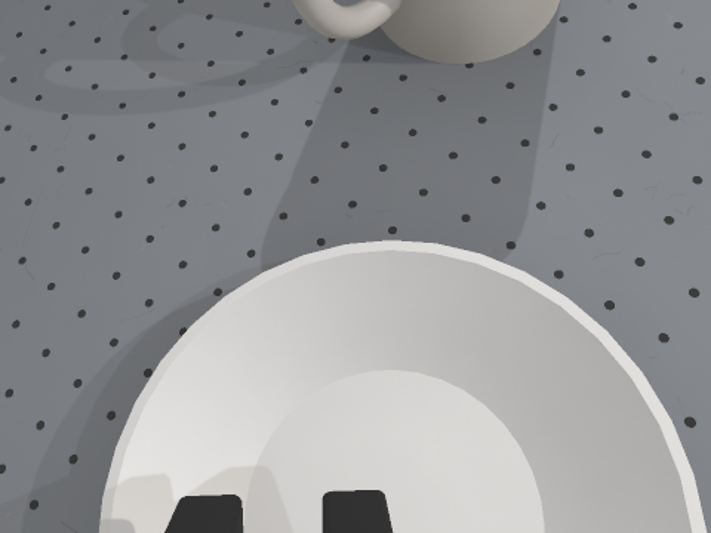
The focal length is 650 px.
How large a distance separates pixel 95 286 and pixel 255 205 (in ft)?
0.198

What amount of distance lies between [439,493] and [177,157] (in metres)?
0.144

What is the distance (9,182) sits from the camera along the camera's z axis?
240 millimetres

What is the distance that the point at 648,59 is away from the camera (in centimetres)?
22.1

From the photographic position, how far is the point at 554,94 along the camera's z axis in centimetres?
22.1

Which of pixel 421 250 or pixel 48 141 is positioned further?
pixel 48 141

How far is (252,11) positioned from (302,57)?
3.3 centimetres

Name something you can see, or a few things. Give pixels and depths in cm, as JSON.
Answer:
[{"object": "plate", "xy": [403, 406], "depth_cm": 18.5}]

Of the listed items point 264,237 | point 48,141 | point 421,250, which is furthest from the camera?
point 48,141

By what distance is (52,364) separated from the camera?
209mm

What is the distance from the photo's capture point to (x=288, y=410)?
18.8 cm

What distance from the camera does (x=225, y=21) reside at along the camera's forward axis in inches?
10.04

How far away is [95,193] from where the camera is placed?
0.232 meters

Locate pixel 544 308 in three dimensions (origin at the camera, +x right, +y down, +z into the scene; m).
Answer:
(0.049, 0.011, 0.170)

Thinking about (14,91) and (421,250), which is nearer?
(421,250)

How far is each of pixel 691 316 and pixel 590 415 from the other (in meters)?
0.048

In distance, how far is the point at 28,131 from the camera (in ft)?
0.814

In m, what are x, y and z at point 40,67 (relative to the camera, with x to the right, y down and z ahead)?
(-0.126, -0.080, 0.260)
